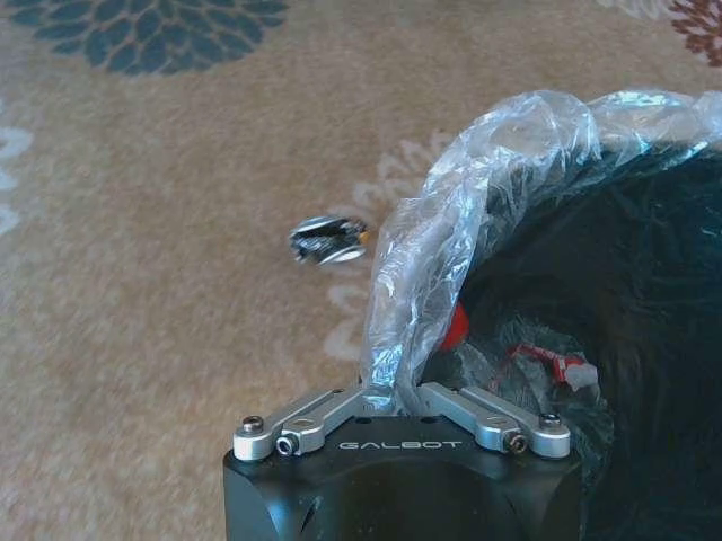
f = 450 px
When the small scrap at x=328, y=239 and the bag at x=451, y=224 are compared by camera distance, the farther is the small scrap.
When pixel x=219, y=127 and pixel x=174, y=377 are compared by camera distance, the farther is pixel x=219, y=127.
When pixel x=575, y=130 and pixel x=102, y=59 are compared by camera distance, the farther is pixel x=102, y=59.
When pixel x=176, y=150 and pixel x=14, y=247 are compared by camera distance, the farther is pixel x=176, y=150.
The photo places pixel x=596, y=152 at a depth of 18.1 cm.
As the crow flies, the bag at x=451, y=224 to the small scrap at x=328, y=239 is 27.7 cm.
